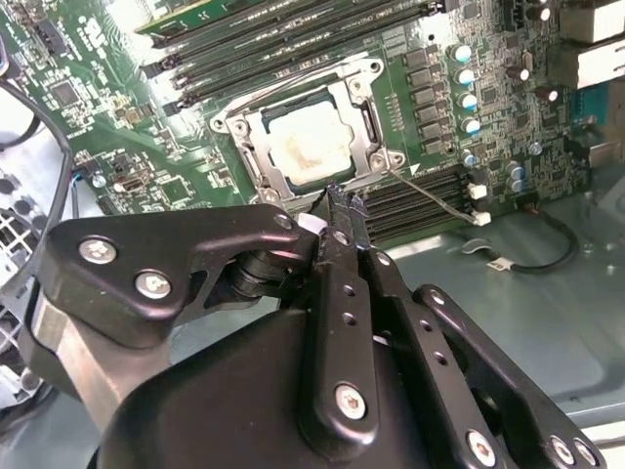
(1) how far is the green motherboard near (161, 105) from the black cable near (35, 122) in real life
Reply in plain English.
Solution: A string stretched from the black cable near (35, 122) to the green motherboard near (161, 105) would measure 0.079 metres.
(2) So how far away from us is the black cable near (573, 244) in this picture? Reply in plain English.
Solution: From the viewpoint of this photo, the black cable near (573, 244) is 0.211 metres away.
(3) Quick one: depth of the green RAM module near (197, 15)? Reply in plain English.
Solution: Relative to the camera, the green RAM module near (197, 15) sits at a depth of 0.176 metres.
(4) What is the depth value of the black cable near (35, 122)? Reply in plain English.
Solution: From the viewpoint of this photo, the black cable near (35, 122) is 0.227 metres away.
